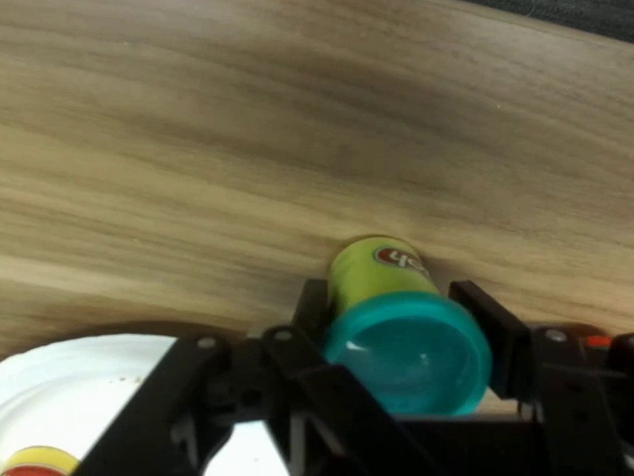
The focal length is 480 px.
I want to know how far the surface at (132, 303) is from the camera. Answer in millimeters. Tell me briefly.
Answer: I'd estimate 193 millimeters.
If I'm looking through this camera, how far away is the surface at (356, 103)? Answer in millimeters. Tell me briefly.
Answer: Depth: 162 millimeters.
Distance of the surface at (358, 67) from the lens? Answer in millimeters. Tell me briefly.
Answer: It's 157 millimeters away.
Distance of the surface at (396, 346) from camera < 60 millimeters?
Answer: No
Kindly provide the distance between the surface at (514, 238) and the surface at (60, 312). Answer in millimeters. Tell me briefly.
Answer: Estimated: 182 millimeters.
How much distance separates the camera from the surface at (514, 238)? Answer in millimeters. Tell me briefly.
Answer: I'd estimate 187 millimeters.
